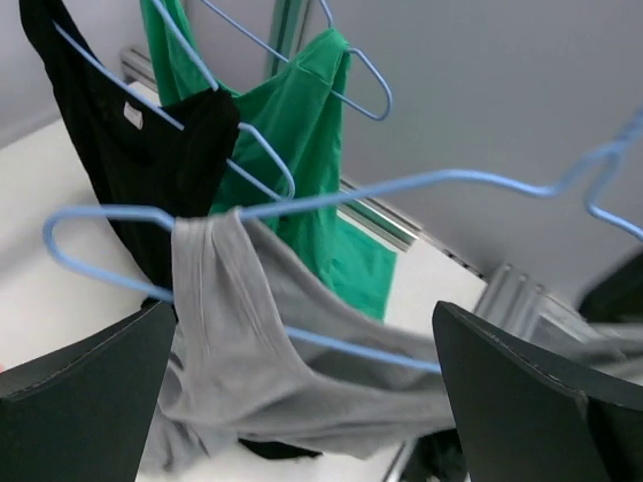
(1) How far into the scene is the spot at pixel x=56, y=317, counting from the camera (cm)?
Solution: Its depth is about 53.4 cm.
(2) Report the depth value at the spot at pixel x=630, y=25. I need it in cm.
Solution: I'd estimate 49.5 cm.
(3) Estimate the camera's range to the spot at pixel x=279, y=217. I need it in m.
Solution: I'd say 0.530 m.
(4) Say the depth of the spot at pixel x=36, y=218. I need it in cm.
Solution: Approximately 60.4 cm.
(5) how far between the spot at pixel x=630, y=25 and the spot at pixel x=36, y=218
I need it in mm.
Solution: About 756 mm, straight-line.
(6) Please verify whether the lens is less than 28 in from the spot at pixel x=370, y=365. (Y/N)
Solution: Y.
